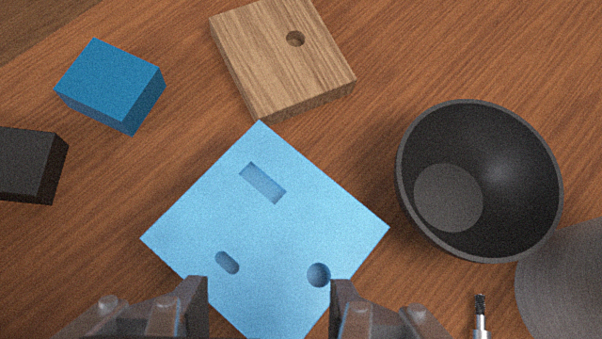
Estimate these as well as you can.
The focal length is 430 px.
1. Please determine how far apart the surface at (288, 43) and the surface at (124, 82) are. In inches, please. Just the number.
3.9
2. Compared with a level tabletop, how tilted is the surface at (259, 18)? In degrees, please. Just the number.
0
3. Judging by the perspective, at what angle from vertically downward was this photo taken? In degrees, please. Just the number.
20
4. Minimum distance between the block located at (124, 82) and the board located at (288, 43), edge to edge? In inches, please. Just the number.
1.6
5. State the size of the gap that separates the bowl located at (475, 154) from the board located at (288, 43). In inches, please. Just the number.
1.9
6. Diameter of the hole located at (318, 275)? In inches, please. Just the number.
0.4
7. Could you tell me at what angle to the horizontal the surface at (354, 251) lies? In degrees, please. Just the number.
0
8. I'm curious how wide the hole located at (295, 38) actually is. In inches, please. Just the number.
0.5
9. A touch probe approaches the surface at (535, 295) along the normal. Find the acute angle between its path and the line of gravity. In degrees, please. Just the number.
90
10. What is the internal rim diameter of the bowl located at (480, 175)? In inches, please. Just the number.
3.3
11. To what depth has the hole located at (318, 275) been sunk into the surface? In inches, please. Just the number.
0.5
